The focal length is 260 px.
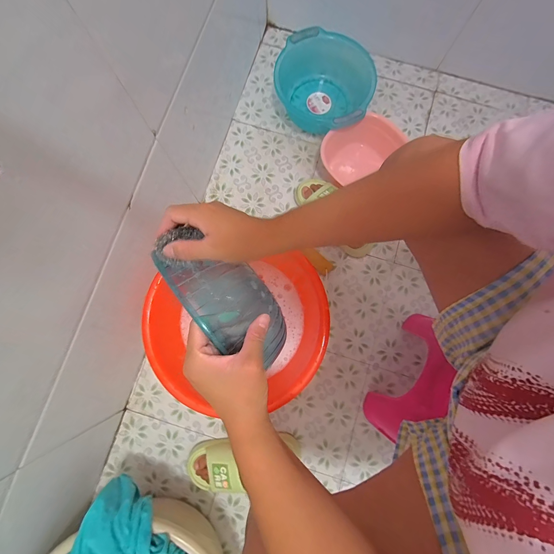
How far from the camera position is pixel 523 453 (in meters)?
0.175

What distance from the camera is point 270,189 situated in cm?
82.8

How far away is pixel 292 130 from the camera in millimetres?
874

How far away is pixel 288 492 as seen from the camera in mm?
223

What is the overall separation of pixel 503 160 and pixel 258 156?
74.8 cm

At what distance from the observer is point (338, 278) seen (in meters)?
0.771

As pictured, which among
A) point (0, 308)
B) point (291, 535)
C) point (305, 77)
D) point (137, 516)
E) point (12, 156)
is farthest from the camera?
point (305, 77)

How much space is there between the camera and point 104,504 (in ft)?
1.681

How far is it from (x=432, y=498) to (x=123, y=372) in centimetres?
69.2

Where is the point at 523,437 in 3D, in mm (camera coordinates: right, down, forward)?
(165, 107, 177)

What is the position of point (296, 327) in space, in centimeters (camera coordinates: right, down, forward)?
(4.7, 11.8, 61.9)

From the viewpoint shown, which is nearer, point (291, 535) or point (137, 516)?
point (291, 535)

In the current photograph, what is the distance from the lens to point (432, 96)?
0.903 m

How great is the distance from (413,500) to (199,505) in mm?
604

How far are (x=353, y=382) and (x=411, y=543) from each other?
0.458 m

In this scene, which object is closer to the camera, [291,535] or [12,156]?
[291,535]

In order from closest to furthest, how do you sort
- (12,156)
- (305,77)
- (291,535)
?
(291,535), (12,156), (305,77)

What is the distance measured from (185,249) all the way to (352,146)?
78.7 cm

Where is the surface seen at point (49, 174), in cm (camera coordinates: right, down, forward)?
(-28.4, -12.7, 33.1)

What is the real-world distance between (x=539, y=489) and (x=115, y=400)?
783mm

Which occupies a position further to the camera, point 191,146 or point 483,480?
point 191,146

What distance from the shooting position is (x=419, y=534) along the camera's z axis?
284 mm

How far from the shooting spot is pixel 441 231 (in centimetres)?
27.5
